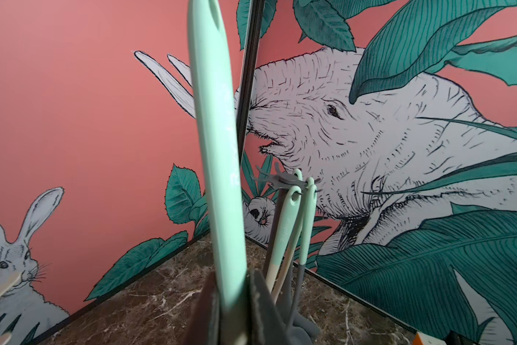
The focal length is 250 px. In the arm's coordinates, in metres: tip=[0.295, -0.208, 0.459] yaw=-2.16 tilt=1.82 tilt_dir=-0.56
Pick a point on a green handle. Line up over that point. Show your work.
Green handle: at (215, 122)
Where the gripper would land: (234, 283)
Error right in the image ≈ -0.012 m
Error up in the image ≈ -0.004 m
Image right, in the arm's axes = (cos(yaw), sin(yaw)) = (cos(-2.16), sin(-2.16)) = (-0.556, -0.831)
Image up, in the arm's axes = (-sin(yaw), cos(yaw)) = (0.831, -0.556)
Move = error right × image right + error up × image up = -0.012 × (-0.556, -0.831) + (-0.004) × (0.831, -0.556) = (0.003, 0.012) m
New position = tip + move = (0.295, -0.208) + (0.003, 0.012) = (0.298, -0.196) m
Length of the move = √(0.003² + 0.012²) = 0.012 m
Lined up before moving (within 0.02 m)? 0.012 < 0.02, so yes
